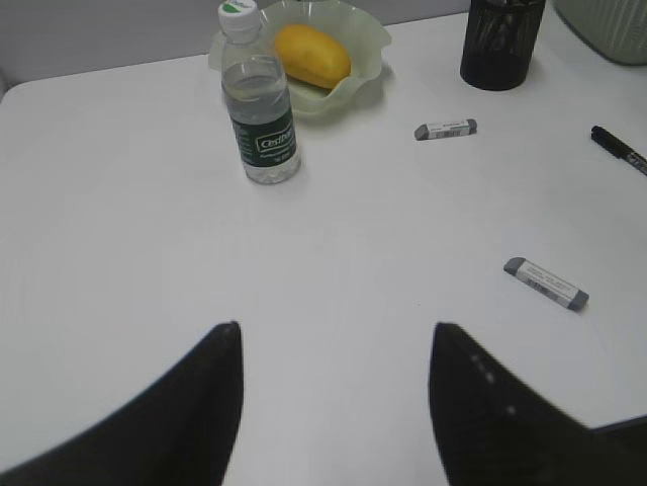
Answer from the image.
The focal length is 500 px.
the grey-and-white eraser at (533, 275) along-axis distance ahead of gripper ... 264 millimeters
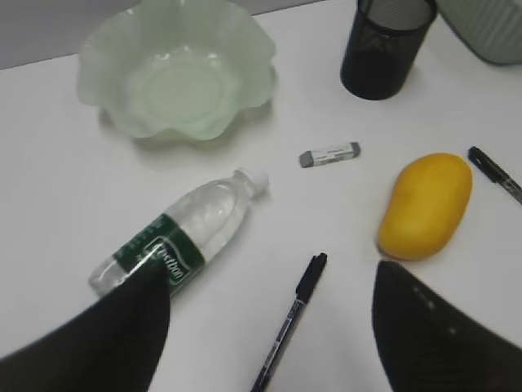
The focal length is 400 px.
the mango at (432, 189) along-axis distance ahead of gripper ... 228 millimeters
